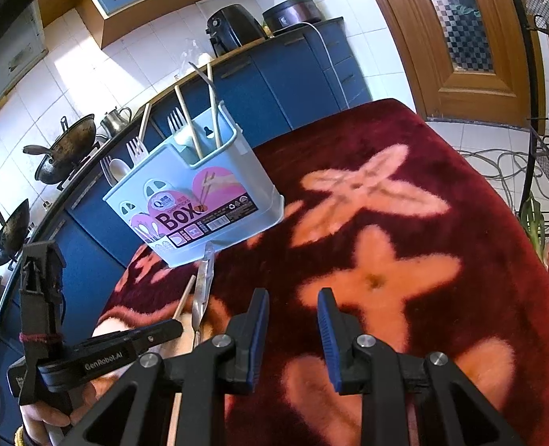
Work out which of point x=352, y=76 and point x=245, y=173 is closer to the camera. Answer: point x=245, y=173
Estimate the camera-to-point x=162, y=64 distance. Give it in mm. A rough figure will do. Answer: 1008
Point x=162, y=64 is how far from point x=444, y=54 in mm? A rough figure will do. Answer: 1511
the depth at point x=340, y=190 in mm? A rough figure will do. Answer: 247
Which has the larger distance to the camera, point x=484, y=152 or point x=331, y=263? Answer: point x=484, y=152
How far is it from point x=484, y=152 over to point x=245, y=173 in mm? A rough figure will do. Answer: 1236
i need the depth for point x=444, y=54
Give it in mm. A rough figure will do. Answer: 833
